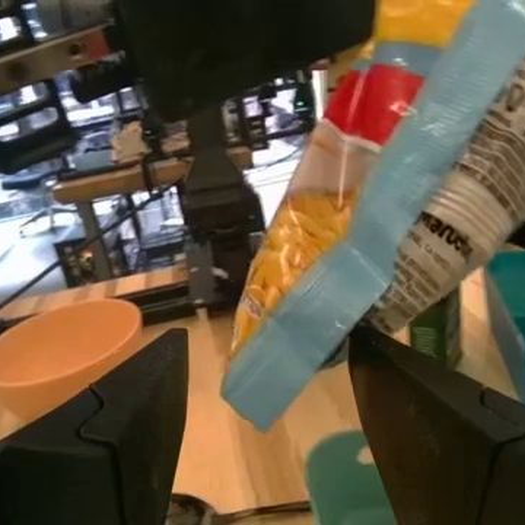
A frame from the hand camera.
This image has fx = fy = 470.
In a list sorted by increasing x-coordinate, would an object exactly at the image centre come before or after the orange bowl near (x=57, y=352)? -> after
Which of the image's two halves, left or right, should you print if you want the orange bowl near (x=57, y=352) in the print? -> left
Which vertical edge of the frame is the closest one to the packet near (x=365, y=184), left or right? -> right
